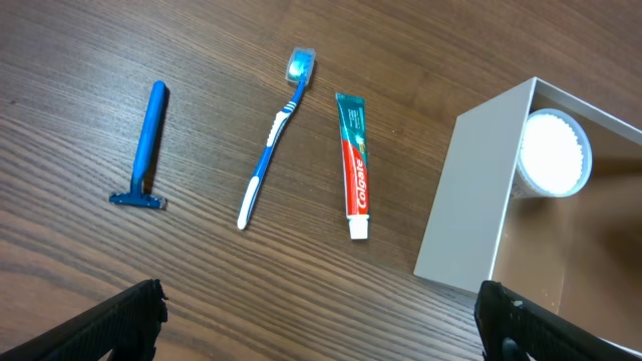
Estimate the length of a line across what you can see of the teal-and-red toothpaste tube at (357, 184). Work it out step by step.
Physical size ≈ 14.2 cm
Endpoints: (350, 95), (362, 239)
Apparent size = √((362 - 350)² + (239 - 95)²) = 144 px
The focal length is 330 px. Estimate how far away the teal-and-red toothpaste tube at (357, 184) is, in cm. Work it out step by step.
Distance = focal length · physical size / apparent size = 330 · 14.2 / 144 = 32.5 cm
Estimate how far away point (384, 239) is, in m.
0.326
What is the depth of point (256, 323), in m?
0.291
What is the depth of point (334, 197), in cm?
32.1
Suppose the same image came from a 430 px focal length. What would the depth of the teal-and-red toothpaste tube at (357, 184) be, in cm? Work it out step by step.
Distance = focal length · physical size / apparent size = 430 · 14.2 / 144 = 42.4 cm
